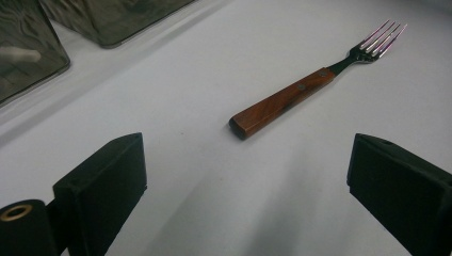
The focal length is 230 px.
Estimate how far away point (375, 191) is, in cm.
7.4
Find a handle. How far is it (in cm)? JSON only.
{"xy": [256, 116], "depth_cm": 15.4}
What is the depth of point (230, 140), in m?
0.150
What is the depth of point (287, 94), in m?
0.169
